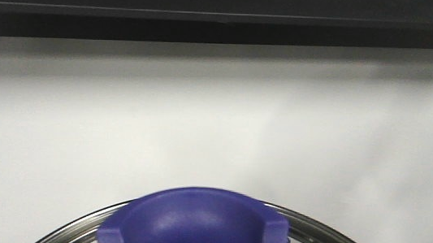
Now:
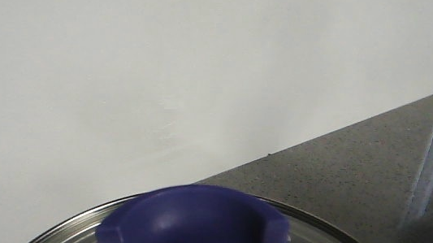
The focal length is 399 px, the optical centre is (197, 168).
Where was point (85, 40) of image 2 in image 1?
[300, 153]
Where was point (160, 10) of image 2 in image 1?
[357, 140]
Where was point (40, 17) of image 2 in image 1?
[278, 136]
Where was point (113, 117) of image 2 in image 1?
[299, 207]
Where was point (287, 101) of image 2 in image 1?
out of view
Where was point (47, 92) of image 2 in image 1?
[264, 183]
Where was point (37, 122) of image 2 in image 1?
hidden
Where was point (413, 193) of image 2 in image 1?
out of view
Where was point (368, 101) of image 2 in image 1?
out of view
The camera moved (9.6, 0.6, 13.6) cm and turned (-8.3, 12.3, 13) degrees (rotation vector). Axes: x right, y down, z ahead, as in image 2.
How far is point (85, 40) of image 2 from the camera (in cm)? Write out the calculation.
In image 1: (300, 153)
Lens distortion: small
With the camera's turn undone = (300, 153) rotated by (8.3, -12.3, -13) degrees = (201, 83)
Disparity in x = 201 - 85 = 116 px
Pixels from centre = 201 - 197 = 4 px
Depth = (focal length · move right - pixels from centre · move ahead) / disparity = (399 · 9.6 - 4 · 13.6) / 116 = (3830.4 - 54.4) / 116 = 3776 / 116 = 32.6 cm
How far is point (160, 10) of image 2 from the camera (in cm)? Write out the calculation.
In image 1: (357, 140)
Lens distortion: small
With the camera's turn undone = (357, 140) rotated by (8.3, -12.3, -13) degrees = (251, 59)
Disparity in x = 251 - 160 = 91 px
Pixels from centre = 251 - 197 = 54 px
Depth = (focal length · move right - pixels from centre · move ahead) / disparity = (399 · 9.6 - 54 · 13.6) / 91 = (3830.4 - 734.4) / 91 = 3096 / 91 = 34.0 cm
